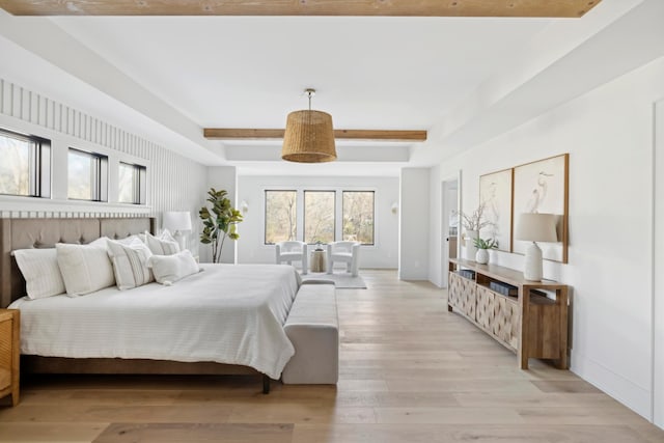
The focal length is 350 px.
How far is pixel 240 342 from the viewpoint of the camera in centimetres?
248

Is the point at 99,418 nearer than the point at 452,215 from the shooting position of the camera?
Yes

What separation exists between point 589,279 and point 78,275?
4050 millimetres

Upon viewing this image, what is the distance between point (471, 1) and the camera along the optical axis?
6.00ft

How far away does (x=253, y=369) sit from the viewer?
2.55 meters

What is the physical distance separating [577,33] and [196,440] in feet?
10.6

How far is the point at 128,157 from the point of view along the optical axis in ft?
14.1

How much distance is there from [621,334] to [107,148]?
502 cm

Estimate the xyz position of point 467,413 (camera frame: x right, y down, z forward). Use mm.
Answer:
(893, 1266, 2312)

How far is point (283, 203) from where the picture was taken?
29.4ft

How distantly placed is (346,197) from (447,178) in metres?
3.31

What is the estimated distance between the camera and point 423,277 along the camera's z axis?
7.16m

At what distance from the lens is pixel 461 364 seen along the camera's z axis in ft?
10.1

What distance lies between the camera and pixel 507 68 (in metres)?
2.91

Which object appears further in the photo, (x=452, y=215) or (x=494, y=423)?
(x=452, y=215)

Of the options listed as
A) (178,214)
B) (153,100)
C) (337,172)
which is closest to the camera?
(153,100)

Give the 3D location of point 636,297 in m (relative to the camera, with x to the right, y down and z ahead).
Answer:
(2.06, 0.51, 2.38)

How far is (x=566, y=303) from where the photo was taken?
9.71 feet

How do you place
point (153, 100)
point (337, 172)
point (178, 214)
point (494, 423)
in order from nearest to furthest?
point (494, 423) < point (153, 100) < point (178, 214) < point (337, 172)

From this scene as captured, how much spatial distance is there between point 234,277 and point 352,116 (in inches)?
101

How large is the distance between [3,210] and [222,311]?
187 cm

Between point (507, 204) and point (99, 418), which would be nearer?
point (99, 418)

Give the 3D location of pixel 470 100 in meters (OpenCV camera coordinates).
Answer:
(1.47, -1.29, 3.71)
